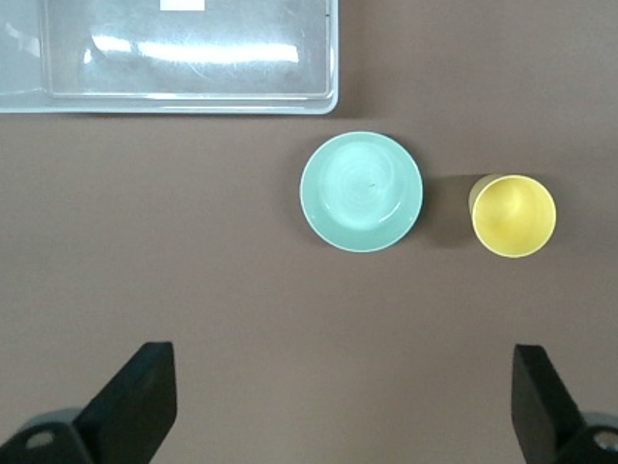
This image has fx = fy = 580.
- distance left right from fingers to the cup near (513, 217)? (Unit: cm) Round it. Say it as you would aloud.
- Right: fourteen centimetres.
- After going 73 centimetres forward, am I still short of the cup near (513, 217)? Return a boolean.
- False
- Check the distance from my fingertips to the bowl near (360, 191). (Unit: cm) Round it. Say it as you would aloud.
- Forty-four centimetres.
